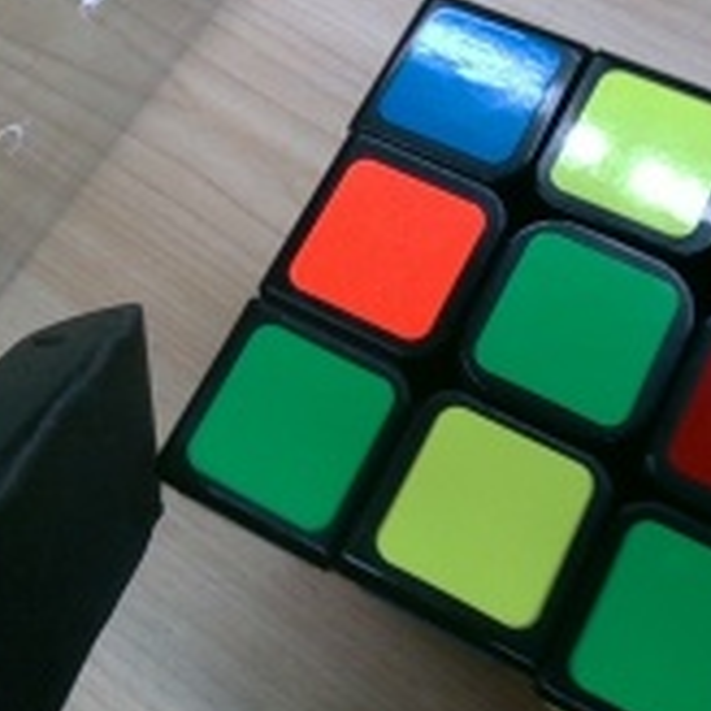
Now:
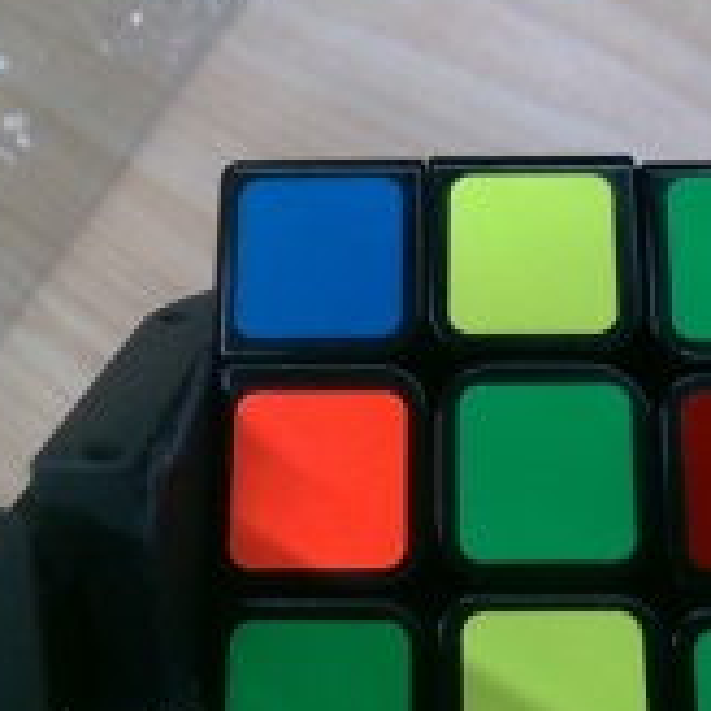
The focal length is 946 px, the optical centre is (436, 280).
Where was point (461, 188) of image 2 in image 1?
moved
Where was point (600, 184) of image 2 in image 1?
moved
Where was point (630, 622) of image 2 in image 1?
moved
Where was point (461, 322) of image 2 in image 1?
moved
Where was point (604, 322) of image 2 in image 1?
moved
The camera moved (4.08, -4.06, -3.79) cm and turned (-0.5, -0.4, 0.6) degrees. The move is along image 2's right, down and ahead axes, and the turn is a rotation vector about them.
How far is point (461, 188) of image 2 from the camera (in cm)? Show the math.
Same point in image 1: it moved, so can't triangulate
Depth by eye ~ 8.5 cm
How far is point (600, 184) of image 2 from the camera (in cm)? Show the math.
Same point in image 1: it moved, so can't triangulate
Depth by eye ~ 8.5 cm
